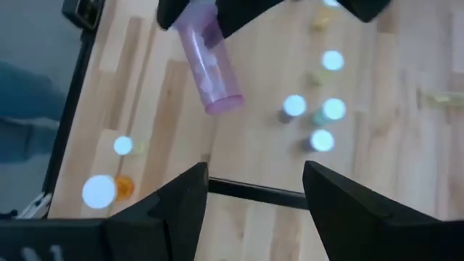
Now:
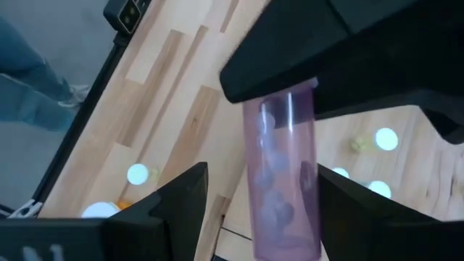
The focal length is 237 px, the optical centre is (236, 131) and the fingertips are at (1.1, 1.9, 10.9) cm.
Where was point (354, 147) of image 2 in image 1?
[315, 80]
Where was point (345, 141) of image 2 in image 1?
[305, 75]
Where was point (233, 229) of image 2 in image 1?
[216, 176]
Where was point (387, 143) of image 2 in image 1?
[334, 64]
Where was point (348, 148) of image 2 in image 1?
[309, 82]
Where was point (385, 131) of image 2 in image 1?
[331, 55]
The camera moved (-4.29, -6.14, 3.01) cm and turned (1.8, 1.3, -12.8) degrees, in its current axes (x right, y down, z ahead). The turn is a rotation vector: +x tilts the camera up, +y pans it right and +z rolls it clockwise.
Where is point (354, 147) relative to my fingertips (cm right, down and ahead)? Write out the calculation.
Same point in image 1: (315, 80)
Lens distortion: small
Without the rotation = (315, 80) rotated by (-1.8, -1.3, 12.8) degrees = (317, 106)
Disparity in y = 106 - 147 = -41 px
Pixels from centre = 106 - 131 = -25 px
Depth = (focal length * move down - pixels from centre * move ahead) / disparity = (237 * (-6.14) - (-25) * 3.01) / (-41) = (-1455.18 - (-75.25)) / (-41) = -1379.93 / (-41) = 33.7 cm
Right of the camera ~ 17.0 cm
Down from the camera ~ 2.3 cm
From the fingertips = (right, down, depth) - fingertips = (17.0, 2.3, 33.7) - (1.1, 1.9, 10.9) = (15.9, 0.4, 22.8) cm
Between the fingers? no
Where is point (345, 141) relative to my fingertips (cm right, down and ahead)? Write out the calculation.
Same point in image 1: (305, 75)
Lens distortion: small
Without the rotation = (305, 75) rotated by (-1.8, -1.3, 12.8) degrees = (309, 99)
Disparity in y = 99 - 141 = -42 px
Pixels from centre = 99 - 131 = -32 px
Depth = (focal length * move down - pixels from centre * move ahead) / disparity = (237 * (-6.14) - (-32) * 3.01) / (-42) = (-1455.18 - (-96.32)) / (-42) = -1358.86 / (-42) = 32.4 cm
Right of the camera = (x - centre x) * depth / focal length = (345 - 236) * 32.4 / 237 = 14.9 cm
Down from the camera = (y - centre y) * depth / focal length = (141 - 131) * 32.4 / 237 = 1.4 cm
From the fingertips = (right, down, depth) - fingertips = (14.9, 1.4, 32.4) - (1.1, 1.9, 10.9) = (13.8, -0.5, 21.5) cm
Between the fingers? no
